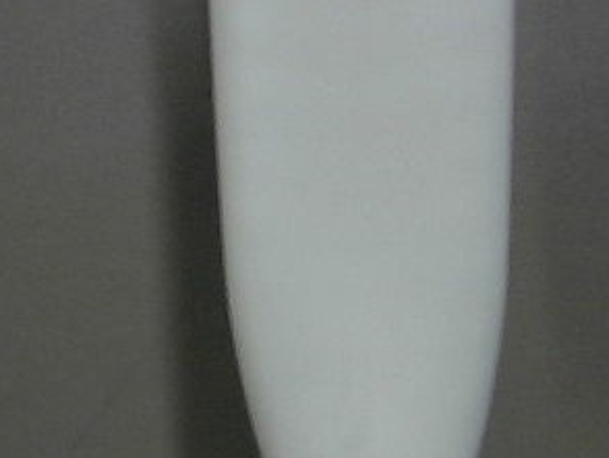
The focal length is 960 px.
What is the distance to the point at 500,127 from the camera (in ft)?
0.387

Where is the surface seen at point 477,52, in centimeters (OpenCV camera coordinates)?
(2.0, -2.1, 11.3)

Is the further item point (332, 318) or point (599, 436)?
point (599, 436)

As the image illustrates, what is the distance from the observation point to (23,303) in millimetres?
241

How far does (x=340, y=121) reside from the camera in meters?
0.113

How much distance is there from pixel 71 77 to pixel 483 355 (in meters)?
0.143

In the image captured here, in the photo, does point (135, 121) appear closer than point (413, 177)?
No

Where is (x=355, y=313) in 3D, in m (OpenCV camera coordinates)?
(0.006, 0.010, 0.117)

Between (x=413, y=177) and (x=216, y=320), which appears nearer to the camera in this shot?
(x=413, y=177)

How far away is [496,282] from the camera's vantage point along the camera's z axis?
0.121 metres

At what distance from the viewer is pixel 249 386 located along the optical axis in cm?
12.6

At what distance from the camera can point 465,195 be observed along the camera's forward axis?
4.56 inches

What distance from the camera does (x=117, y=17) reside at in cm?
22.7

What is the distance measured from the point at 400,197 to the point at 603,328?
0.147 m

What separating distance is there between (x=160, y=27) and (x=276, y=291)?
0.126 m

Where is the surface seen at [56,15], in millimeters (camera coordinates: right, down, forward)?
(-59, -51, 226)

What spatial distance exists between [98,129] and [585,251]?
0.124 metres

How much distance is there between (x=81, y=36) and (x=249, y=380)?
0.427ft

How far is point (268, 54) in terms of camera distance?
0.371ft

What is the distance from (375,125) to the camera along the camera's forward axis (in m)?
0.113

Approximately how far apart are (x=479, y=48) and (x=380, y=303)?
0.107 feet
